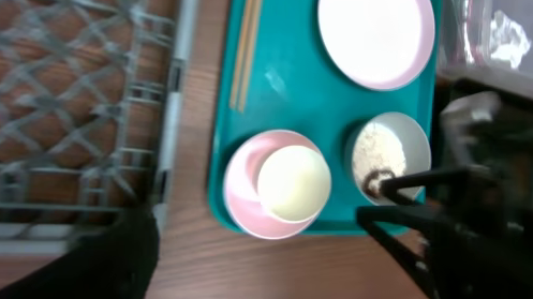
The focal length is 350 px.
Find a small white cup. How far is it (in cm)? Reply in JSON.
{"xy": [293, 176], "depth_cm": 34.6}
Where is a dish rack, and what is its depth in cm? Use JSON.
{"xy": [72, 26], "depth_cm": 34.9}
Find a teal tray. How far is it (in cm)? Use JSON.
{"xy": [306, 100], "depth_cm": 45.0}
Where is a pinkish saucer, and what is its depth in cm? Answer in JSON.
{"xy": [250, 218], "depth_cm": 38.3}
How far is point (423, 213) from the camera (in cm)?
23.0
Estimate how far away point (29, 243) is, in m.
0.254
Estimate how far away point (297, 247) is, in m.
0.441
